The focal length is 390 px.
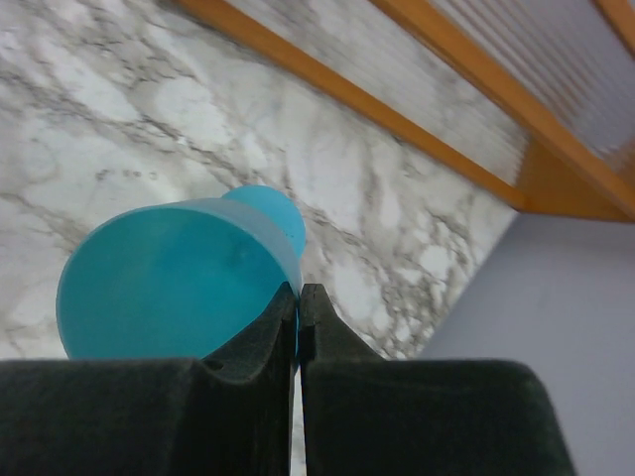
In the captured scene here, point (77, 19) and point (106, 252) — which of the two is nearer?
point (106, 252)

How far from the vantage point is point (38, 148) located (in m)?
0.272

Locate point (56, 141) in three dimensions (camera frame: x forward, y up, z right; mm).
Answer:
(276, 70, -188)

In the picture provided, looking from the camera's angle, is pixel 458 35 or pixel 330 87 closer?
pixel 458 35

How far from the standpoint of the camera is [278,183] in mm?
367

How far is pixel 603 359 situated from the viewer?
0.409 metres

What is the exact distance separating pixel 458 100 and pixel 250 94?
26.0 cm

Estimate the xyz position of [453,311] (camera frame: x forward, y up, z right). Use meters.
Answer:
(0.560, -0.104, 0.193)

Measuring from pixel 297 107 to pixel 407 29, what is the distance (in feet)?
0.512

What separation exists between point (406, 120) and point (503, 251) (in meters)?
0.290

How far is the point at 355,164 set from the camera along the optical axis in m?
0.407

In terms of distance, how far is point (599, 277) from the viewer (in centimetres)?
47.1

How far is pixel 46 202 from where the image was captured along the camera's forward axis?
0.279m

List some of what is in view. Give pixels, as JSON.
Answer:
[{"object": "blue wine glass", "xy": [159, 288]}]

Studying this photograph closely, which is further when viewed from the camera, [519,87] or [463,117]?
[463,117]

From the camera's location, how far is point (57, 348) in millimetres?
297

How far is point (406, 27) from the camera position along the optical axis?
0.226 m

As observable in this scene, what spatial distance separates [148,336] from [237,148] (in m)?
0.224
